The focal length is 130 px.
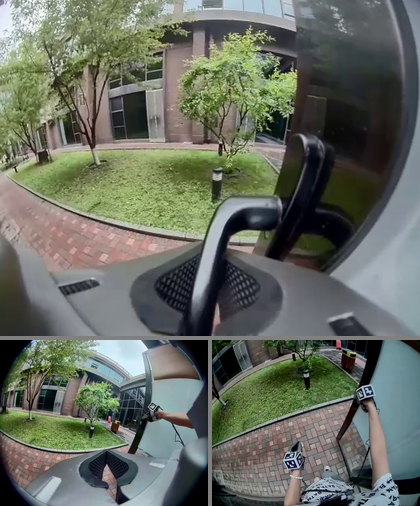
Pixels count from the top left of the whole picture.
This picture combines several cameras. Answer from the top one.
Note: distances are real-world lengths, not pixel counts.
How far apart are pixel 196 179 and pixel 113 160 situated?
3.09 meters

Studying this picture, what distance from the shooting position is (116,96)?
18.202ft

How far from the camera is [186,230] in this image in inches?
53.14

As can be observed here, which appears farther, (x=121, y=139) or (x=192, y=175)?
(x=121, y=139)

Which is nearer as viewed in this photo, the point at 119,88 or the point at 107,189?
the point at 107,189

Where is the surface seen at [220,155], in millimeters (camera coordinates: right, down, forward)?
(348, -407, 4154)

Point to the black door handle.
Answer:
[228,236]

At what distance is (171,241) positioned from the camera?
1.23 meters

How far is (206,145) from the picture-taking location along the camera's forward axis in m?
5.49

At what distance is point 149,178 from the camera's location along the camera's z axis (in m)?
2.52

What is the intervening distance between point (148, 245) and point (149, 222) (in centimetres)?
34.2

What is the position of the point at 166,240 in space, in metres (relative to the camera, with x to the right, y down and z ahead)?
(-0.487, 0.799, 1.231)

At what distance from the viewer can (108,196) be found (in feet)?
6.11

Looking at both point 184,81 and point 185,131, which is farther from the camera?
point 185,131

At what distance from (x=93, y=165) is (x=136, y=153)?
1.54 m

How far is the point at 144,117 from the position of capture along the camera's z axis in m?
5.93

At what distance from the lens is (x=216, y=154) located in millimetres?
4210

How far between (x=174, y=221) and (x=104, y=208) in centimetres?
118.5
